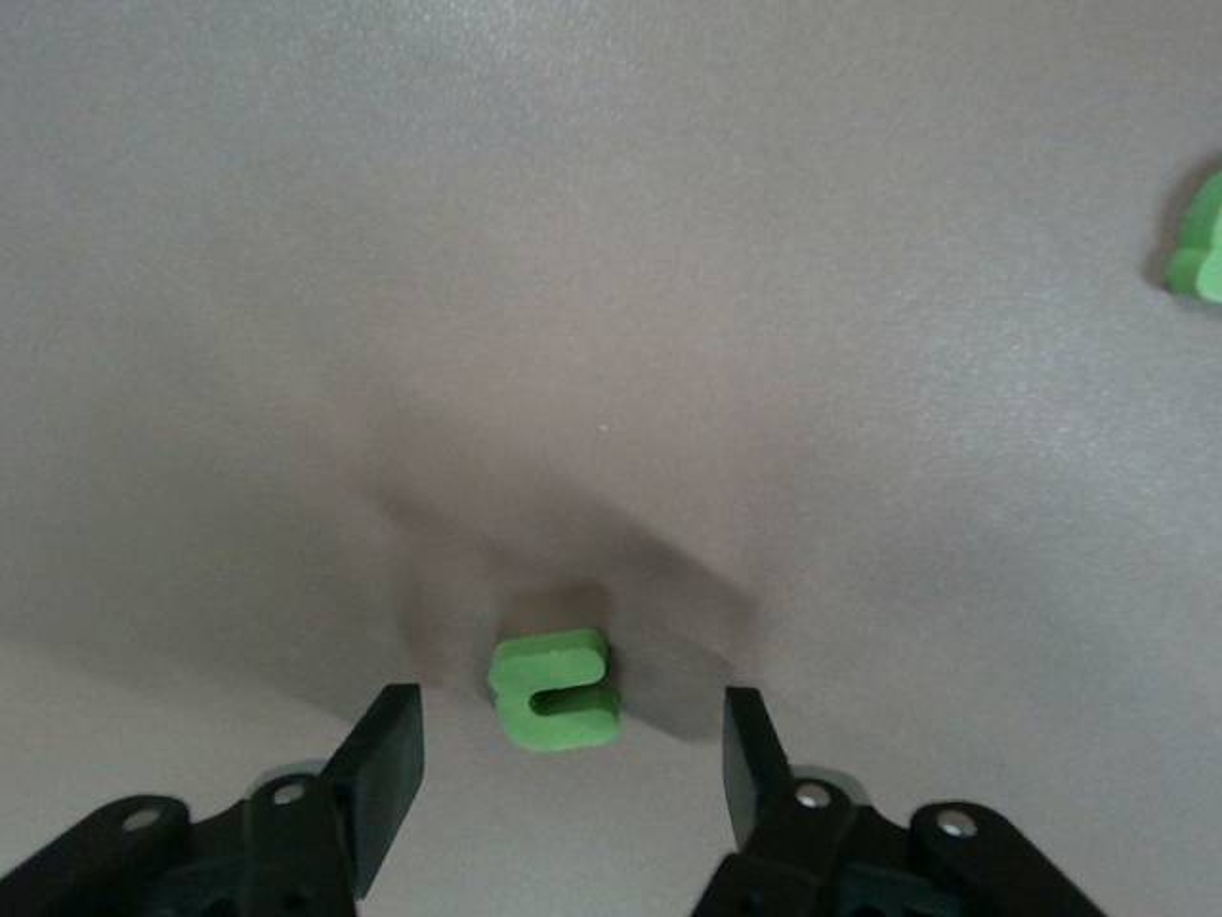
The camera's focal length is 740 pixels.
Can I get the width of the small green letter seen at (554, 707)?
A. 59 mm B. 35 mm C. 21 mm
C

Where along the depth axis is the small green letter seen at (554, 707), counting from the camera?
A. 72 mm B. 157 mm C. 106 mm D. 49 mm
B

